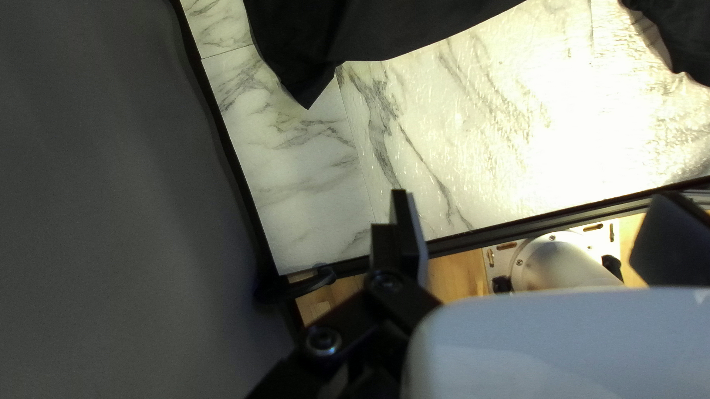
Now determine: the spot at 693,157 or the spot at 190,228, which is farther from the camera? Answer: spot at 693,157
Estimate depth: the spot at 46,377. (Unit: meters) Answer: 0.256
Along the viewing direction, how far away is the spot at 296,150, in meters? Answer: 0.532
